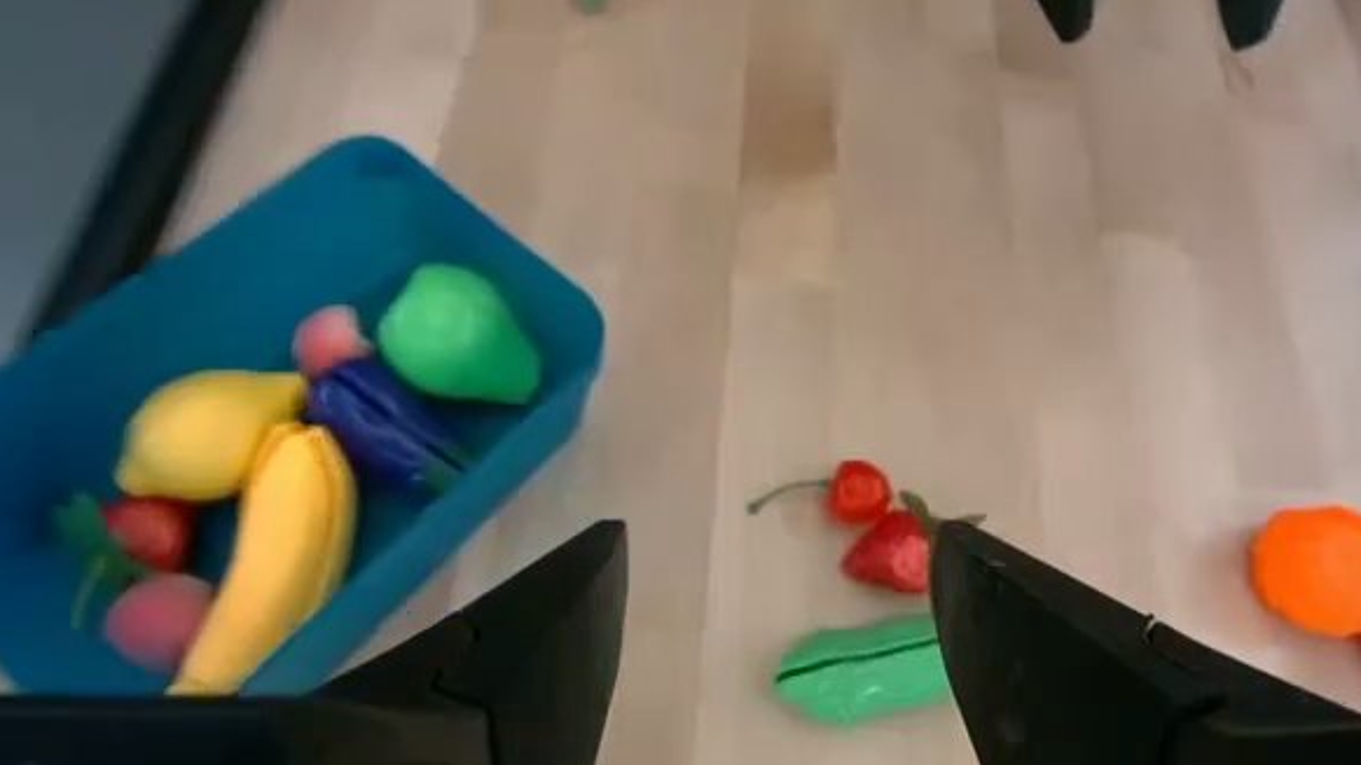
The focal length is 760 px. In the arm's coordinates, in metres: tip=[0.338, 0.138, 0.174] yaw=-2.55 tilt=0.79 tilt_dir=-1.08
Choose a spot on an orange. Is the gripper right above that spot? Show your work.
Orange: pixel (1331, 569)
Going straight down, the gripper lands at: (693, 687)
Offset right in the picture ~ 0.243 m
Offset up in the picture ~ 0.042 m
Picture right, in the arm's axes = (cos(yaw), sin(yaw)) = (cos(-2.55), sin(-2.55)) = (-0.830, -0.558)
Picture up, in the arm's axes = (-sin(yaw), cos(yaw)) = (0.558, -0.830)
Move = offset right * picture right + offset up * picture up = 0.243 * (-0.830, -0.558) + 0.042 * (0.558, -0.830) = (-0.178, -0.170) m
Target = tip + move = (0.338, 0.138) + (-0.178, -0.170) = (0.160, -0.032) m
Distance to move = sqrt((-0.178)**2 + (-0.170)**2) = 0.246 m
Lined up (within 0.02 m)? 0.246 >= 0.02, so no
